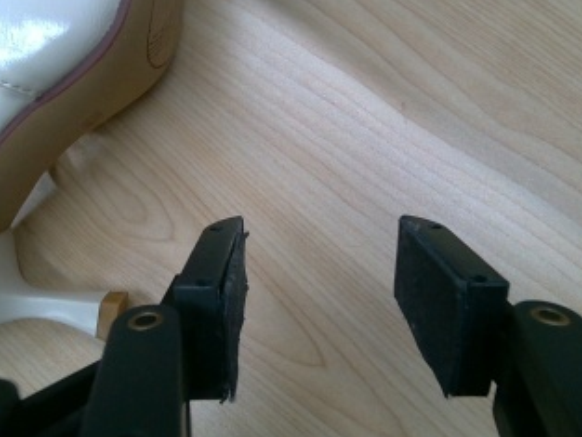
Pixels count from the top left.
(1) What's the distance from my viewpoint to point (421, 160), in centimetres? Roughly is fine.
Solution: approx. 17 cm
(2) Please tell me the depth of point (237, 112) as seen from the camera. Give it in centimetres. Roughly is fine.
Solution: approx. 17 cm
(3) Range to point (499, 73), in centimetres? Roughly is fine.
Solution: approx. 17 cm
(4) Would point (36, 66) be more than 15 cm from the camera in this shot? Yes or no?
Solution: no
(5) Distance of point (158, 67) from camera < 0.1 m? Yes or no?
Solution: no
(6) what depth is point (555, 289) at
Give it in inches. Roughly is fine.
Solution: approx. 6 in
